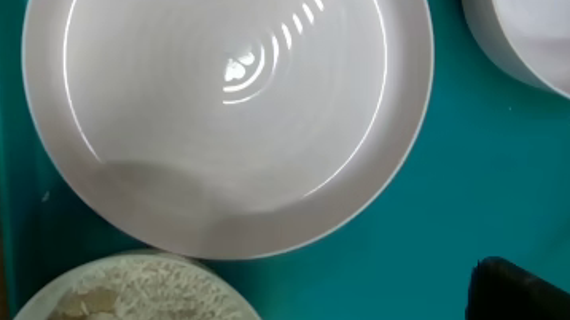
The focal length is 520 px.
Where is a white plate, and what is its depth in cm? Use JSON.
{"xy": [228, 45], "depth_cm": 25.1}
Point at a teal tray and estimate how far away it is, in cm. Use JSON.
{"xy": [567, 195], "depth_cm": 26.4}
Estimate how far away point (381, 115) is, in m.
0.250
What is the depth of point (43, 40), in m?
0.235
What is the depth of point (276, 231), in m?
0.242
